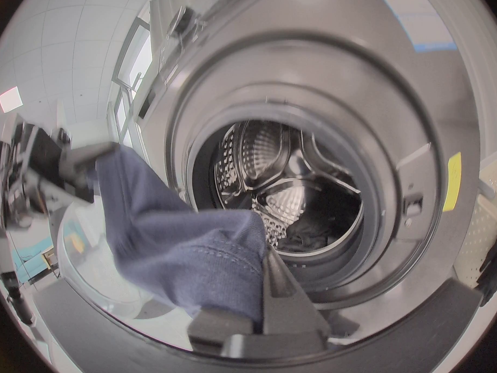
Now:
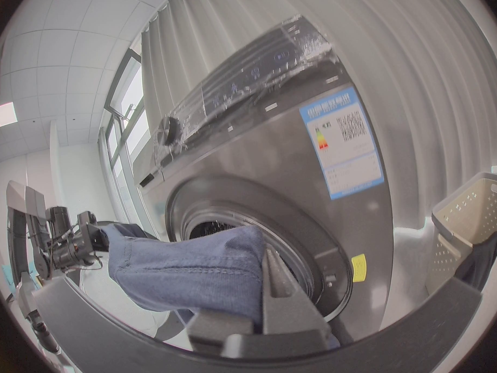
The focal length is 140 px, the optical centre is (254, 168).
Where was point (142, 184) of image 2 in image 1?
[141, 114]
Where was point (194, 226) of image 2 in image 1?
[203, 141]
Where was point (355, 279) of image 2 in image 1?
[447, 203]
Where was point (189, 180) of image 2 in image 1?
[202, 69]
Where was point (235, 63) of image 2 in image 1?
out of view
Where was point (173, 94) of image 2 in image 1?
hidden
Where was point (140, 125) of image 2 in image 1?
hidden
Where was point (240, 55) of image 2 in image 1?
out of view
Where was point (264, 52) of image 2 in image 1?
out of view
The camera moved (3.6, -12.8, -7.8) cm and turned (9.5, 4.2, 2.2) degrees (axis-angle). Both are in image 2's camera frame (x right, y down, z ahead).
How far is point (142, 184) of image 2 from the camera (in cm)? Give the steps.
Match in image 1: (141, 114)
Lens distortion: too large to triangulate
Depth ≈ 35.3 cm
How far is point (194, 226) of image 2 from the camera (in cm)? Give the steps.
Match in image 1: (203, 141)
Lens distortion: too large to triangulate
Depth ≈ 28.1 cm
